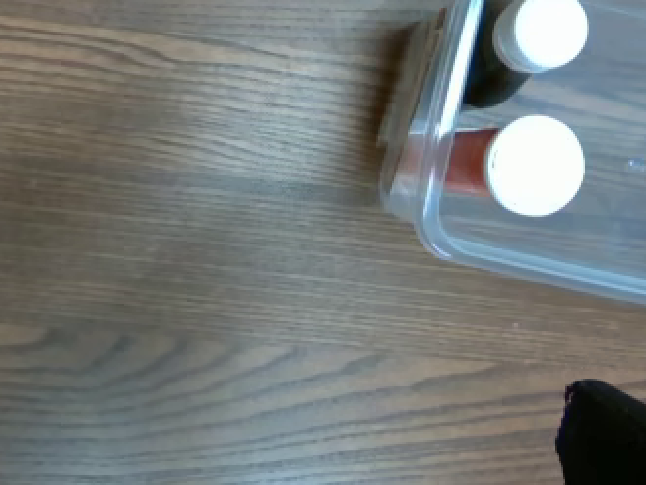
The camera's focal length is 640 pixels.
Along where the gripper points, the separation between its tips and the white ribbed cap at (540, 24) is 16.9 cm.
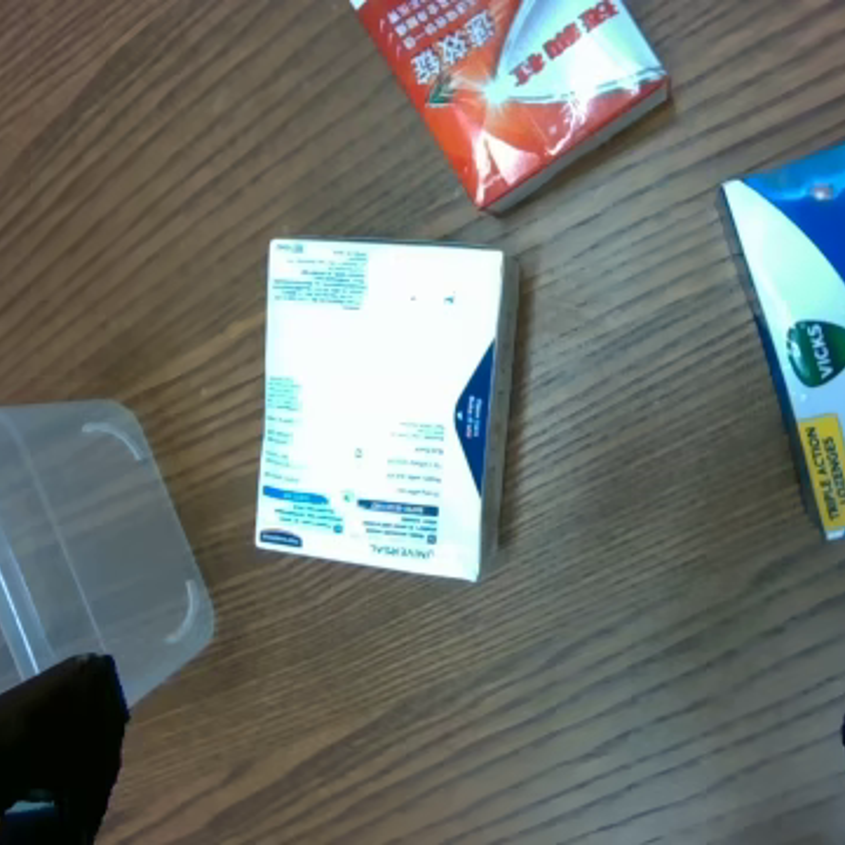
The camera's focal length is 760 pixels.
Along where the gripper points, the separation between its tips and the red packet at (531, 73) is 18.5 cm.
